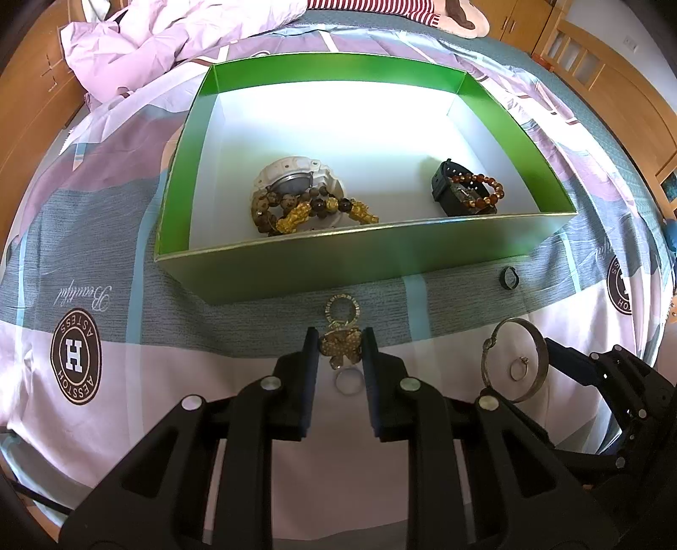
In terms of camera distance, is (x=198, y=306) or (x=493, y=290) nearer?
(x=198, y=306)

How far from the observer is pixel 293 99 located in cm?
22.0

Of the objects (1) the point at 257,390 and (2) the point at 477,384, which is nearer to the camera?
(1) the point at 257,390

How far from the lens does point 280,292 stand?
0.15m

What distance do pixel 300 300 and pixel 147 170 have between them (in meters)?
0.20

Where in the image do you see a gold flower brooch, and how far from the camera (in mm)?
(340, 347), 120 mm

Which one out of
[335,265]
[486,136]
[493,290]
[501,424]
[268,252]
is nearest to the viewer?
[501,424]

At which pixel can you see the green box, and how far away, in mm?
(381,250), 126 mm

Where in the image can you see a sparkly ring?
(342, 308)

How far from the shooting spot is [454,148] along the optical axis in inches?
9.55

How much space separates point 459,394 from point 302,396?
12.6cm

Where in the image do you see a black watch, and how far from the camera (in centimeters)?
(457, 195), 18.3 centimeters

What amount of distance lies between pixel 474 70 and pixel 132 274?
0.65 meters

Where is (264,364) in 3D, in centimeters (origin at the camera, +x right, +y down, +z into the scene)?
(-4.5, 5.7, 14.6)

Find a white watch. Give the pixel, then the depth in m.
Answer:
(295,181), 0.162 m

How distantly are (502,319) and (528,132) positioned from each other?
339 millimetres

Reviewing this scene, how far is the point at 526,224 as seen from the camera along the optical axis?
13.1cm

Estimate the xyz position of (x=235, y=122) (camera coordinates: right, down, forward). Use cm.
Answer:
(-10.7, -15.3, 22.5)

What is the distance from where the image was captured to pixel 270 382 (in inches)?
3.04

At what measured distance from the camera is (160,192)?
184mm

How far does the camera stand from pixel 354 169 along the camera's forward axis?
212mm

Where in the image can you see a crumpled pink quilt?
(177, 38)

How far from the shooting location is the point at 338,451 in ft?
0.42
